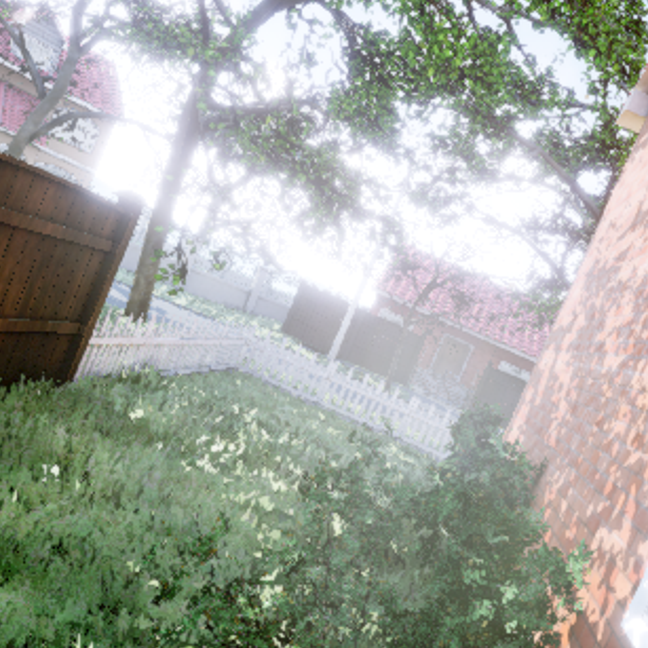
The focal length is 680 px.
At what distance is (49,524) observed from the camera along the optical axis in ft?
16.5

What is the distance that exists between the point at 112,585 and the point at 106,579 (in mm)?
115

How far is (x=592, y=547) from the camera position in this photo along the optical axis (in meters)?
3.95

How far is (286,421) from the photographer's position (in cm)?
1169

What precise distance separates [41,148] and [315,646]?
3842 centimetres

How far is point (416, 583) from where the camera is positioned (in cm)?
629

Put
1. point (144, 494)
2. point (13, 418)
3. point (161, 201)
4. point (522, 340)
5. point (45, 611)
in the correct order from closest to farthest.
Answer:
point (45, 611)
point (144, 494)
point (13, 418)
point (161, 201)
point (522, 340)

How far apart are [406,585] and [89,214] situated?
5113 mm

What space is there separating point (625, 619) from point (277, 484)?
5.14m

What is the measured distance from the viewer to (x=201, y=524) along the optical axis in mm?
5943

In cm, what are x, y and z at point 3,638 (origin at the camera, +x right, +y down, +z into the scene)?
(-154, 157, 351)

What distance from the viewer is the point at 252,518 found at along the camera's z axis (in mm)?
6217

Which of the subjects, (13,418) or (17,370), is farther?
(17,370)

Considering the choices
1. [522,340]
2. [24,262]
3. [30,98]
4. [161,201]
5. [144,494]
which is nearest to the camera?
[144,494]

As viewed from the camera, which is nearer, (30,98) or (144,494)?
(144,494)

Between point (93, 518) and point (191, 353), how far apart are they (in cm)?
767

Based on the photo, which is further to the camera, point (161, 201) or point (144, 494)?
point (161, 201)

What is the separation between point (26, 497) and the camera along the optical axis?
16.5 ft

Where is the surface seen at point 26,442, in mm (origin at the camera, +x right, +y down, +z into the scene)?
(-2506, 1073, 6306)

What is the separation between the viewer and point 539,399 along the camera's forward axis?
7.88 metres

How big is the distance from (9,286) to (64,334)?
136cm

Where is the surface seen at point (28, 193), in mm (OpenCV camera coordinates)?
(-2583, -1129, 6798)

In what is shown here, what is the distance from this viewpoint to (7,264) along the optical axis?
692 cm
